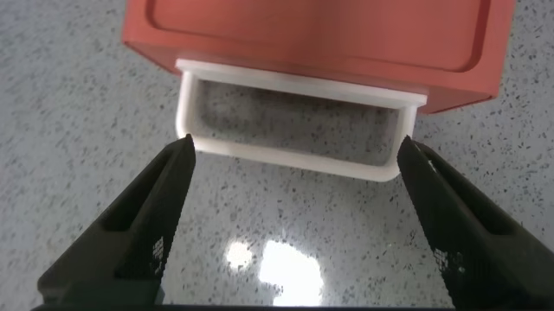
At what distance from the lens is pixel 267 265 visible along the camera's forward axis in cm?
22.4

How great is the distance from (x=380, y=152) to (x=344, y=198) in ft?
0.15

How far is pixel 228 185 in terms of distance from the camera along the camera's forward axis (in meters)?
0.22

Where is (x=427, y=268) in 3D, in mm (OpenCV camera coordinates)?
(118, 85, 216)

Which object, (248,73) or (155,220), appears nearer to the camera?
(155,220)

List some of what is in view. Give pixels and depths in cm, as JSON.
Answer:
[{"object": "handle", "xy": [294, 160], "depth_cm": 17.8}, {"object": "box", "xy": [312, 39], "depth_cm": 14.5}]

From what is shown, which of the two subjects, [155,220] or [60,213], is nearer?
[155,220]

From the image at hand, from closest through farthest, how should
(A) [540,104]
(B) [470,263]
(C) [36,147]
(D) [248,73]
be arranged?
(B) [470,263], (D) [248,73], (A) [540,104], (C) [36,147]

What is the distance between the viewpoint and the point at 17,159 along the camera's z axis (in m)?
0.23

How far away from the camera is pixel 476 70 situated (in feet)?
0.45

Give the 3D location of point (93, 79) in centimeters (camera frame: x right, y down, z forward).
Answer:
(-15.0, -6.6, 22.9)

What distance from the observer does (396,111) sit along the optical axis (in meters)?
0.21

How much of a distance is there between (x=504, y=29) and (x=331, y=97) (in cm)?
9.1

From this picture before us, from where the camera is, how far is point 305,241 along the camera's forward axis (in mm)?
221

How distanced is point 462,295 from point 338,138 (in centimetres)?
14.8

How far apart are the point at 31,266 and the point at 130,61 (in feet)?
0.63

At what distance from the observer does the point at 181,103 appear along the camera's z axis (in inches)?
7.08

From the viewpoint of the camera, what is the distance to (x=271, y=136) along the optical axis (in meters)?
0.22
